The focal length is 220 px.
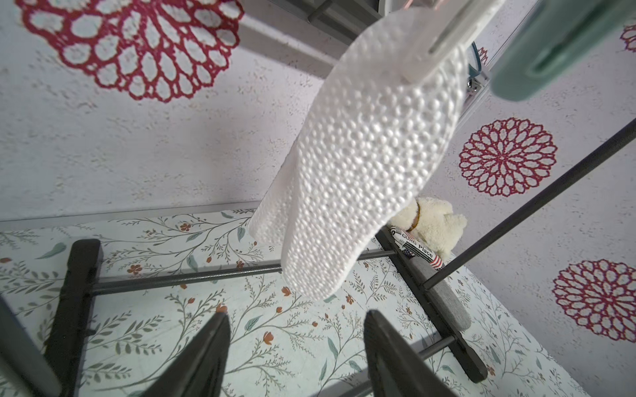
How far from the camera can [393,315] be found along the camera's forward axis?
0.421 m

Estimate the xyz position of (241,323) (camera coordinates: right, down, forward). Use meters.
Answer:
(-0.085, 0.164, 0.307)

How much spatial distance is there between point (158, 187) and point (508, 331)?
0.807 m

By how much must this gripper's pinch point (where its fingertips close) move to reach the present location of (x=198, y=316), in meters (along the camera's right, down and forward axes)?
(-0.136, 0.098, 0.197)

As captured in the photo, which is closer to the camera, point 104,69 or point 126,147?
point 104,69

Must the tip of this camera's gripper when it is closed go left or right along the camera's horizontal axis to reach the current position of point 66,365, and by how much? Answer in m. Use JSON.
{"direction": "left", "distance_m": 0.217}

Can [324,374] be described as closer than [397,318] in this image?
Yes

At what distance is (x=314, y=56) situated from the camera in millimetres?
355

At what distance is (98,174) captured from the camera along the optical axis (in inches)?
12.86

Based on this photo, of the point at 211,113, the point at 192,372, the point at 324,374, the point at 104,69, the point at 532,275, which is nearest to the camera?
the point at 192,372

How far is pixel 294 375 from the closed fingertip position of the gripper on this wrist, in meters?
0.257

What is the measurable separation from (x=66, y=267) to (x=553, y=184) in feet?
2.207

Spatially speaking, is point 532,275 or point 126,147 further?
point 532,275

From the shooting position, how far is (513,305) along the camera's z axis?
25.77 inches

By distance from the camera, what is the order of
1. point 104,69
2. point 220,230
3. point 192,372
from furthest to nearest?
point 220,230, point 104,69, point 192,372

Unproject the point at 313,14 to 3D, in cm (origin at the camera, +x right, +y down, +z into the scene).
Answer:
(1.2, -18.5, 23.9)

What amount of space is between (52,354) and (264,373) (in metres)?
0.209

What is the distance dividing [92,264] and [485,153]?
3.143 ft

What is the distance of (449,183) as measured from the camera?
78.0 centimetres

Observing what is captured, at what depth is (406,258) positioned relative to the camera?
54.7 cm

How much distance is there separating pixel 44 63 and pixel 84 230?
0.640 ft

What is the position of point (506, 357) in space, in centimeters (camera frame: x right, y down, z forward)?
(42.7, 31.5, 46.2)

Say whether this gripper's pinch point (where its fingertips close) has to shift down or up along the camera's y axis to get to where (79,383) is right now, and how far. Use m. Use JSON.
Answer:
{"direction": "down", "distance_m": 0.119}

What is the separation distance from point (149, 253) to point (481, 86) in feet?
3.106

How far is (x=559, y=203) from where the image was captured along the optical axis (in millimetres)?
582

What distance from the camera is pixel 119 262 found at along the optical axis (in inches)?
11.79

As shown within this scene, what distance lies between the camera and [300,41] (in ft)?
1.086
